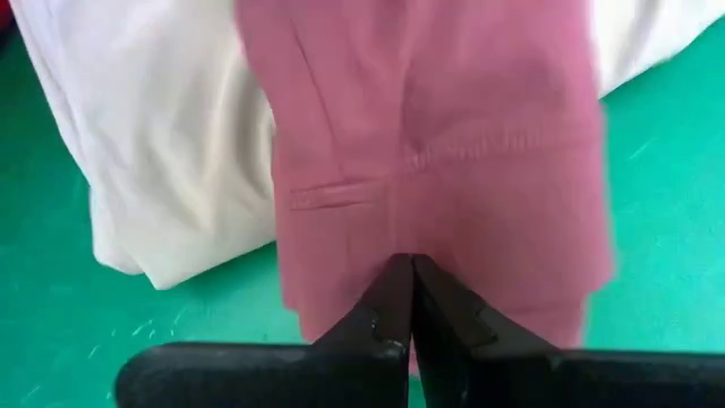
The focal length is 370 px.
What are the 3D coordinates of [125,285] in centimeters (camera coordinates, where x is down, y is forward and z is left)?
(3.0, 14.1, 9.3)

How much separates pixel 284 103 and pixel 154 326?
0.09 m

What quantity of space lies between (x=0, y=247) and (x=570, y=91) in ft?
0.73

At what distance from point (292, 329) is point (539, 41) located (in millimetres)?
123

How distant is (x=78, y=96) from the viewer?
0.12 metres

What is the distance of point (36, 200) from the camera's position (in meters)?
0.16

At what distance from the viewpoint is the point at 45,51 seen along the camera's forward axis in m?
0.13

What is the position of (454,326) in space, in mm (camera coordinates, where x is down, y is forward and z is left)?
(21, 64, -16)

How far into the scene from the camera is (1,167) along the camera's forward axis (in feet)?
0.54

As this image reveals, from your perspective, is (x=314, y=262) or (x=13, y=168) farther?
(x=13, y=168)

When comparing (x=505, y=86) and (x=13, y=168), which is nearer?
(x=505, y=86)

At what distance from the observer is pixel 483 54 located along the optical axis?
0.11 metres

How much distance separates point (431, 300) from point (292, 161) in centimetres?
6.7

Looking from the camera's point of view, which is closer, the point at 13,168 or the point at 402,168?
the point at 402,168

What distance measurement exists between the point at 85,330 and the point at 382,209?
120mm

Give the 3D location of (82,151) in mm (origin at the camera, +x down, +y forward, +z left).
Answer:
(-19, 121, 95)

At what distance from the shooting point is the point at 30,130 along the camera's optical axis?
173 mm

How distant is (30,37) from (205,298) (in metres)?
0.11

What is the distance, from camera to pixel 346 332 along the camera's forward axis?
62 millimetres

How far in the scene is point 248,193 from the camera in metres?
0.13

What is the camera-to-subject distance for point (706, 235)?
0.13 meters
